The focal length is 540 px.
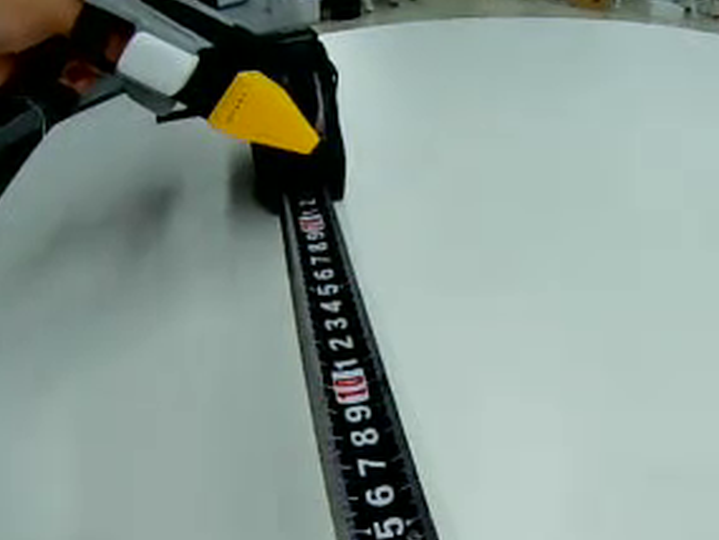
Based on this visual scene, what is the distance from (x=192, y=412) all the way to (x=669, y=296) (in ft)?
0.63

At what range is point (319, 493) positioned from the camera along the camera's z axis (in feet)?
0.49

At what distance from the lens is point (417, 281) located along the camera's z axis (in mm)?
216

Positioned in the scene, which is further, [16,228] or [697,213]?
[16,228]

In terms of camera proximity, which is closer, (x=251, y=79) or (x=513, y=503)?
(x=513, y=503)

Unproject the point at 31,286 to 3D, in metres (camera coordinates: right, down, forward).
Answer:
(-0.193, -0.003, 0.274)

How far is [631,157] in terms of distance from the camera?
28.4 cm

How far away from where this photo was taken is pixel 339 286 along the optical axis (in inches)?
8.13

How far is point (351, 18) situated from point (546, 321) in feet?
13.65

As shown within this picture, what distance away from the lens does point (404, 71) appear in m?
0.43

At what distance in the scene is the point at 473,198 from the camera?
0.26 meters

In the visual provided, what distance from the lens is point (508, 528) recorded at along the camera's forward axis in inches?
5.19

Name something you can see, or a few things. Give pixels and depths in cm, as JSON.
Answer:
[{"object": "case", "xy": [314, 180], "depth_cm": 26.3}, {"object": "dark numbered blade", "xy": [369, 463], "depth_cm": 14.4}]

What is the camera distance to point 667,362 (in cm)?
16.8

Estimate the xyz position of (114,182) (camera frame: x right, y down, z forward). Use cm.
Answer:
(-17.5, -7.1, 35.4)

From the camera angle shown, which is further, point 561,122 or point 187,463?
point 561,122

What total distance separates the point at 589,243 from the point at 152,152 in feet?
1.02

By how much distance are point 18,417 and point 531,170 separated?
0.912ft
